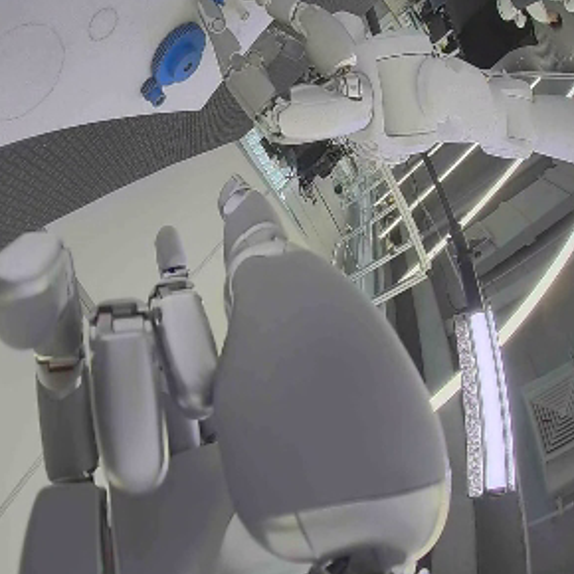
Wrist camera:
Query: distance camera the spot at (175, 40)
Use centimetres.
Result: Depth: 18.5 centimetres.
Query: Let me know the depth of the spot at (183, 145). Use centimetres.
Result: 44.0 centimetres.
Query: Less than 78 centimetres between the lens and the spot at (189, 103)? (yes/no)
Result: Yes
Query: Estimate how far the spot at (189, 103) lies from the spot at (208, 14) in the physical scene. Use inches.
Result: 6.7 inches or so.
